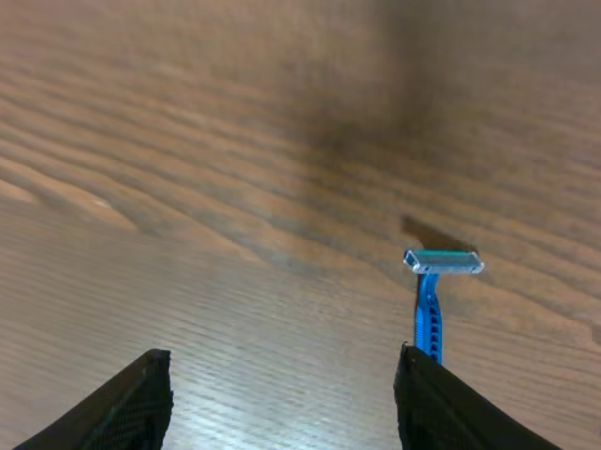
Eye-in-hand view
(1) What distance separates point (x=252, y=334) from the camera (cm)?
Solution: 21.2 centimetres.
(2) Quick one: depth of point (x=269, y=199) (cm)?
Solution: 21.7 centimetres.
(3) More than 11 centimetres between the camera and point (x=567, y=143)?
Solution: Yes.
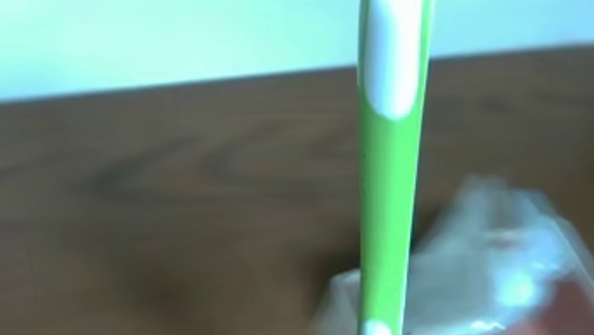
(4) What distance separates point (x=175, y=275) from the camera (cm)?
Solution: 44.4 centimetres.
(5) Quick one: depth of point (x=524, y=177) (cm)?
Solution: 57.3 centimetres.
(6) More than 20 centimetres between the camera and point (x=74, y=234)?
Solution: Yes.
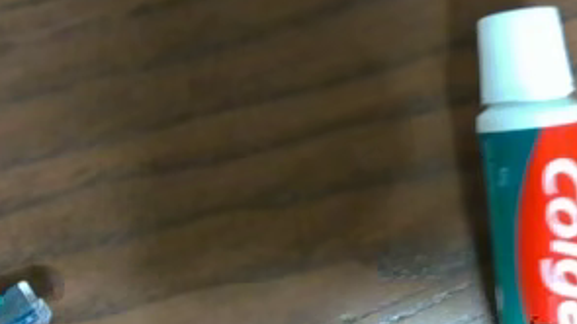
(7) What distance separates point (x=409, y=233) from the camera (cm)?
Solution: 13.6 centimetres.
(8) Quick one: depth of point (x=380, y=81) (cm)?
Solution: 13.6 centimetres.
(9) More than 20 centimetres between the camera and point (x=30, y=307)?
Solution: No.
